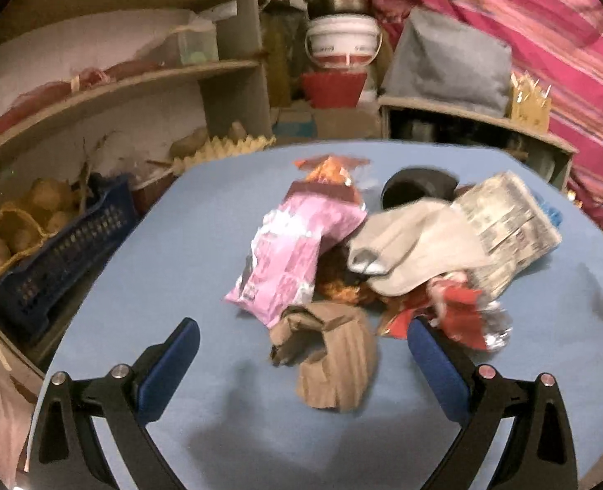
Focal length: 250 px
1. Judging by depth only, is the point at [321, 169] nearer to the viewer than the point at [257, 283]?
No
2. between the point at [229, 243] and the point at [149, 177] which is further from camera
point at [149, 177]
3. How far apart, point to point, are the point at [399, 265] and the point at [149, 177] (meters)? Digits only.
0.52
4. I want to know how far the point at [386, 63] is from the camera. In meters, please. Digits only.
0.82
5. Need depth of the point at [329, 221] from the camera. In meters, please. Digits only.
0.17
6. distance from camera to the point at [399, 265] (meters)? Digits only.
0.14
